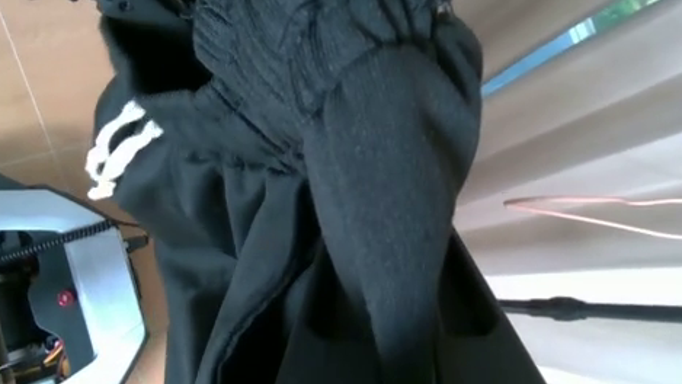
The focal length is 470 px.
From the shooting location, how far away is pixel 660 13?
24.63 inches

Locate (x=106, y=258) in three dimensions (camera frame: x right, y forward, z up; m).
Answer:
(-0.478, 0.949, -0.136)

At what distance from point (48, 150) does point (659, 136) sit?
50.15 inches

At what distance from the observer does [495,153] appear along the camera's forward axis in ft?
3.35

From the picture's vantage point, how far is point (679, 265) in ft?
2.19

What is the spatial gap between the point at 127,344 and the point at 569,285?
0.88 m

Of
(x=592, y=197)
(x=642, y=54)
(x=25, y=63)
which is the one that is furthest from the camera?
(x=25, y=63)

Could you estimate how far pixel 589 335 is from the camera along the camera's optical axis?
35.82 inches

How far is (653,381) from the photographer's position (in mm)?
770

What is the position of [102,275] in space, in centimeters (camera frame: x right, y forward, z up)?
(-48.4, 94.3, -17.1)

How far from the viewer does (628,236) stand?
30.06 inches

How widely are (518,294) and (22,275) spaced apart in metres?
1.02

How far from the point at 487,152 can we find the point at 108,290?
0.85 meters

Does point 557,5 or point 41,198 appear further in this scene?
point 41,198

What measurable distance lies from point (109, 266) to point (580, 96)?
0.94m

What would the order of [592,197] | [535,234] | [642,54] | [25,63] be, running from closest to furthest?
[642,54]
[592,197]
[535,234]
[25,63]

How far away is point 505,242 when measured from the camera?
1.07m

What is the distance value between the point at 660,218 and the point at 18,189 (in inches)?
45.28

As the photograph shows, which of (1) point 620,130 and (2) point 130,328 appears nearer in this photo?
(1) point 620,130

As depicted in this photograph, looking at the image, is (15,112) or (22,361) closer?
(22,361)

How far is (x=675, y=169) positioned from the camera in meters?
0.67

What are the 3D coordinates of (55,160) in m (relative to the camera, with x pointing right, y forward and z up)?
(-0.701, 1.153, 0.076)

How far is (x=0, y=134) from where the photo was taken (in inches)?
43.97
